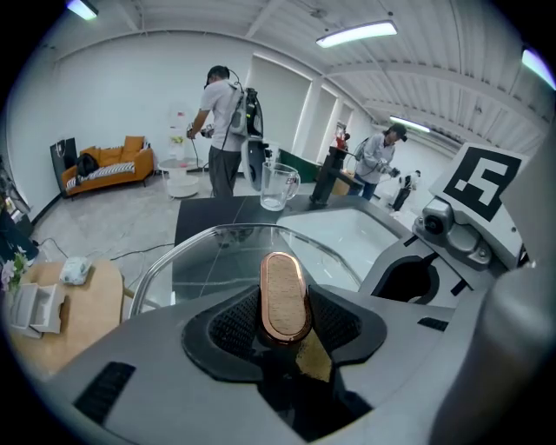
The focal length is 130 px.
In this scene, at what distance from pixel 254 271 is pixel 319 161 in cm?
427.3

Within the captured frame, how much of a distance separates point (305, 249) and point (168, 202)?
1.867 meters

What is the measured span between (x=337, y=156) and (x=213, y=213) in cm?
35.0

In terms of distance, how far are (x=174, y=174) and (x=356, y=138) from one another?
5.383 meters

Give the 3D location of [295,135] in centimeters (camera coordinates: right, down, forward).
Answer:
(34.6, -222.3, 300.5)

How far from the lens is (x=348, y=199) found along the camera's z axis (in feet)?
1.841

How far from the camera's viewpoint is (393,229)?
455 mm

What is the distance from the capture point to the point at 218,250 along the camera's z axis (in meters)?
0.185

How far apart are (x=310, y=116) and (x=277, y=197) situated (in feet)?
11.870

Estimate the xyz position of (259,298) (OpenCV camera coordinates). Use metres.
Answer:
(-0.016, 0.055, 0.086)

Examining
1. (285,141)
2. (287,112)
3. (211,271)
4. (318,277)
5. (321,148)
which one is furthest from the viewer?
(321,148)

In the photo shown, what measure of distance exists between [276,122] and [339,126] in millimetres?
2181

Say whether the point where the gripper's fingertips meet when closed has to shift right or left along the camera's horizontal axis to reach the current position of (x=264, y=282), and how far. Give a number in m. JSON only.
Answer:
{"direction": "left", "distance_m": 0.021}

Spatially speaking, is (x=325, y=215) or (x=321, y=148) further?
(x=321, y=148)

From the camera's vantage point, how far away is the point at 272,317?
74mm

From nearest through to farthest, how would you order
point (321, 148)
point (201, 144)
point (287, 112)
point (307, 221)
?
point (307, 221)
point (201, 144)
point (287, 112)
point (321, 148)

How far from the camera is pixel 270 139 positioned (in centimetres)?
273.1

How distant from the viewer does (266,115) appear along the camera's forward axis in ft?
7.608

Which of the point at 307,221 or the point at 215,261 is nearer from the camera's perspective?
the point at 215,261

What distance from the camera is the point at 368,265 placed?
25.1cm

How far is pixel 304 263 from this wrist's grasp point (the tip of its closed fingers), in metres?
0.102

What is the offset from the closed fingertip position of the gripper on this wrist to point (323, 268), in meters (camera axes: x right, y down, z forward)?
(0.061, 0.024, 0.097)

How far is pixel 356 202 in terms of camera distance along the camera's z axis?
0.572 metres

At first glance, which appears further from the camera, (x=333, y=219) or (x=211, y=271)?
(x=333, y=219)

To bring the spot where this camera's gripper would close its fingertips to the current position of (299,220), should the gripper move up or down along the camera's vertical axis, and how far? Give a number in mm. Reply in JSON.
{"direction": "up", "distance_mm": 57}

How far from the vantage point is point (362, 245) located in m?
0.311

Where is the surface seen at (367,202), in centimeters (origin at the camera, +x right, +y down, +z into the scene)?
(44.0, -9.8, 61.3)
